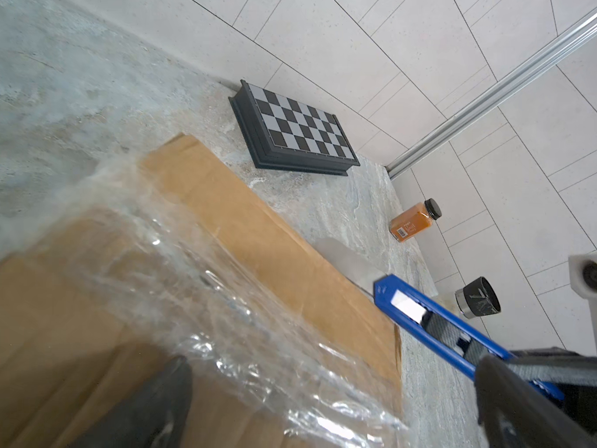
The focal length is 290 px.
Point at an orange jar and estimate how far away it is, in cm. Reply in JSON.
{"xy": [415, 220], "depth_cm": 62.2}
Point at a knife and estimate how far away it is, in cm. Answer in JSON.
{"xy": [450, 337], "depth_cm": 19.4}
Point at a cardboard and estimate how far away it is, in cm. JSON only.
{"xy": [35, 361], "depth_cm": 7.4}
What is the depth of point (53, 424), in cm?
7.0
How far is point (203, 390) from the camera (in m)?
0.098
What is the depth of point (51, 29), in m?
0.306
